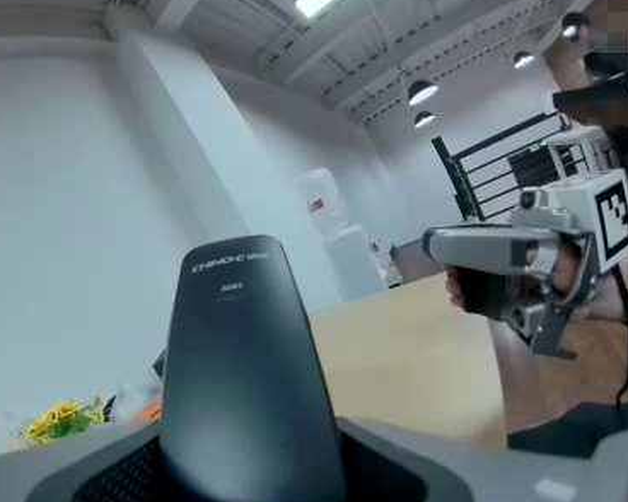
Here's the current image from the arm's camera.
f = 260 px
**Please tell me the depth of the spot at pixel <224, 164> as seen from the camera. [centimeters] No need to be exact. Say it as you would aloud.**
one hundred twenty-seven centimetres

**Next, the distance between the spot at pixel <321, 256> and the handset seen at <243, 376>. [centimeters] No need to be exact. Say it as you would aloud.**
one hundred sixty-six centimetres

**Range to the spot at pixel <321, 222> (centimeters)? No need to be exact. Say it as you would aloud.**
two hundred centimetres

**Check: the handset seen at <243, 376> nearer than 4 centimetres to camera? Answer yes or no.**
no

**camera distance: the spot at pixel <321, 256> less than the spot at pixel <72, 347>? Answer yes or no.**
no

**How far into the scene is the spot at pixel <226, 149>, counting from the camera (centimeters)? No need to be exact. Say it as you would aloud.**
one hundred thirty-three centimetres

**What depth does the camera see the spot at pixel <161, 335> at (centimeters)? No need to be exact. Say it as you would aloud.**
ninety-one centimetres

